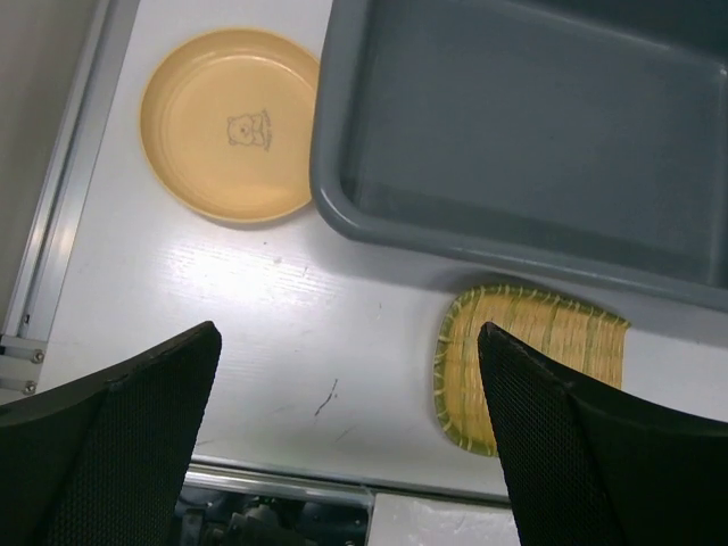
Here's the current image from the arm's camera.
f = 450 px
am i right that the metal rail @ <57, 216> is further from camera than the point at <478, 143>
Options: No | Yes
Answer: No
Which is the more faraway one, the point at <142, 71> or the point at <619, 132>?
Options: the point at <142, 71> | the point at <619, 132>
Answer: the point at <619, 132>
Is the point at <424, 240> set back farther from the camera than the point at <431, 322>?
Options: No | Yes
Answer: No
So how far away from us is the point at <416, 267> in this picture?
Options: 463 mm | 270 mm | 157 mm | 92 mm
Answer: 463 mm
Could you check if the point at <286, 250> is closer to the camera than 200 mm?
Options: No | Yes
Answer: No
